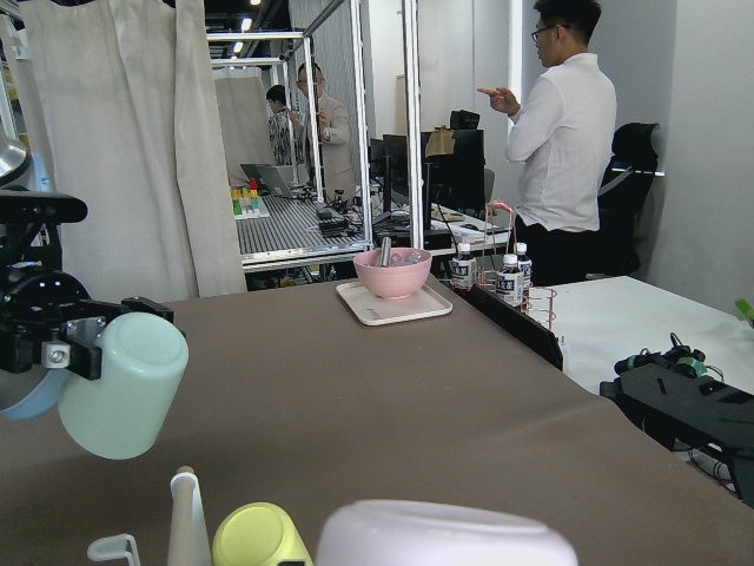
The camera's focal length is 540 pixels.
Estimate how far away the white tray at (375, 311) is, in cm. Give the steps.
Actual size ≈ 25.8 cm
Edges: (346, 302), (452, 308)
Apparent size = sqrt((452 - 346)^2 + (308 - 302)^2) = 106 px
Distance = focal length * actual size / apparent size = 540 * 25.8 / 106 = 131.4 cm
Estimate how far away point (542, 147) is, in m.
2.024
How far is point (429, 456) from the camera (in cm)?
72.4
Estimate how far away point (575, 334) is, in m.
1.333
